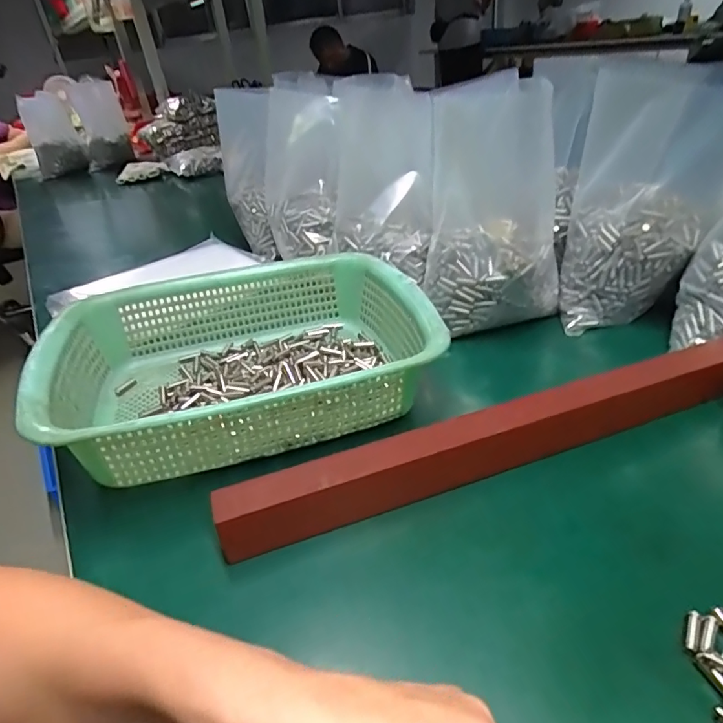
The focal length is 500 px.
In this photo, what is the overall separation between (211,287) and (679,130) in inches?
16.41

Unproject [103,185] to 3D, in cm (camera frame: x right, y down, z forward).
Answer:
(-69.1, -46.9, 135.0)

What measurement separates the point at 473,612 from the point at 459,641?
18mm

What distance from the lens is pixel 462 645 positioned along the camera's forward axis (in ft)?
0.827

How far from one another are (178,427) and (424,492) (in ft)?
0.539

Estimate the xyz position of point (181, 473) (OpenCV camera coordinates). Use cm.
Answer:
(-12.5, 7.7, 34.9)

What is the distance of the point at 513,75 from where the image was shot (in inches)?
18.87

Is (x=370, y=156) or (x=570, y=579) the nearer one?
(x=570, y=579)

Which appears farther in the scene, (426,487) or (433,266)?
(433,266)

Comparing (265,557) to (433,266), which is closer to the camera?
(265,557)

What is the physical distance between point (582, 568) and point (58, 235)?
1.065m

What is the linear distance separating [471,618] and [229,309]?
0.358 metres

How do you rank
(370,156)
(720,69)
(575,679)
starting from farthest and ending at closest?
1. (370,156)
2. (720,69)
3. (575,679)

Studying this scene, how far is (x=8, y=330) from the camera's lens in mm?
2180

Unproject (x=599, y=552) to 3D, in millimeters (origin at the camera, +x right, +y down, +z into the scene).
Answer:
(136, 109, 289)

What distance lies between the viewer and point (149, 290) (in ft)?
1.542

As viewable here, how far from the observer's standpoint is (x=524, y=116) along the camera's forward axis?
0.480 metres

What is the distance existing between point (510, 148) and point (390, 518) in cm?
37.6

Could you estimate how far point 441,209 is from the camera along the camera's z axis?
0.521m

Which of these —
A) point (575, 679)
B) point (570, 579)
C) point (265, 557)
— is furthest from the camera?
point (265, 557)

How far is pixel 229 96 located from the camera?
0.653m

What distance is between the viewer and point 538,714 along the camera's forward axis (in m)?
0.225

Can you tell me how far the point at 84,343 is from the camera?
0.431 meters
